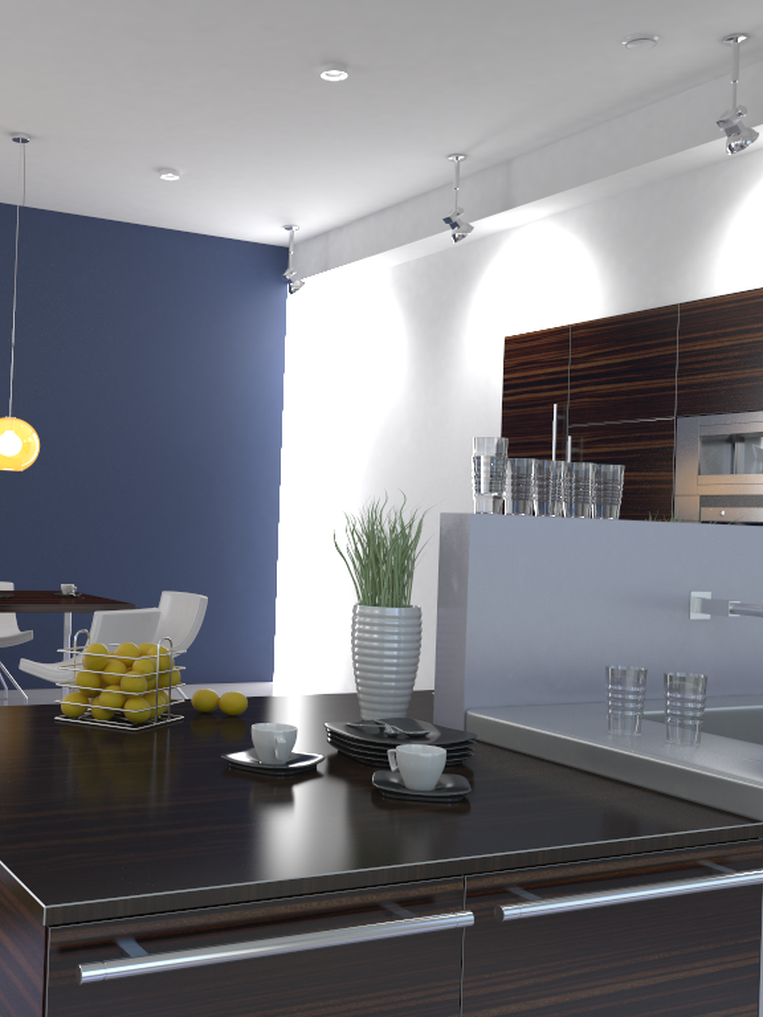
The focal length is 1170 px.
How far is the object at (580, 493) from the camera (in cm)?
254.1
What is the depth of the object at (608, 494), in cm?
257.7
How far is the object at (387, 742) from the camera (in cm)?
211.9
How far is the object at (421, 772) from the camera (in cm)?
183.7
